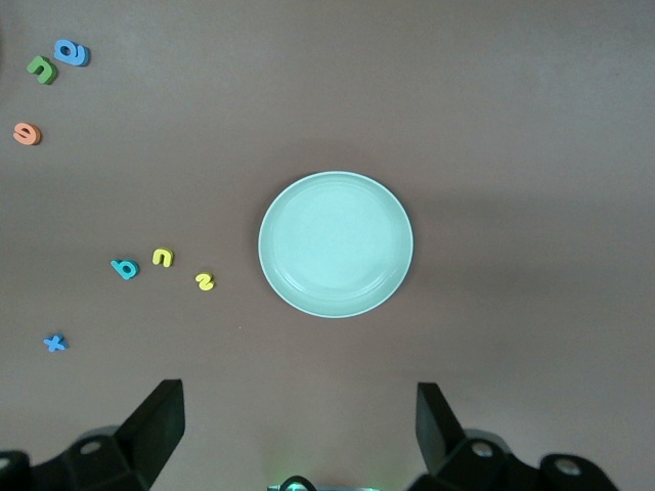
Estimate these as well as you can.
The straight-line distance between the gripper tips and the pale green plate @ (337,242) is 37 cm.
